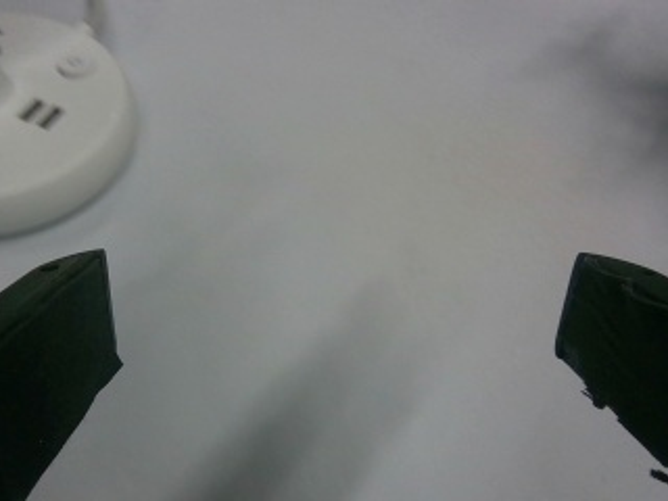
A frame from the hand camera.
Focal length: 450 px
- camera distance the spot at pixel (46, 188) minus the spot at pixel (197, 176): -47 millimetres.
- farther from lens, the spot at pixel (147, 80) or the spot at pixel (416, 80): The spot at pixel (416, 80).
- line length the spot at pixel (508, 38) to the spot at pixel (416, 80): 102 millimetres.
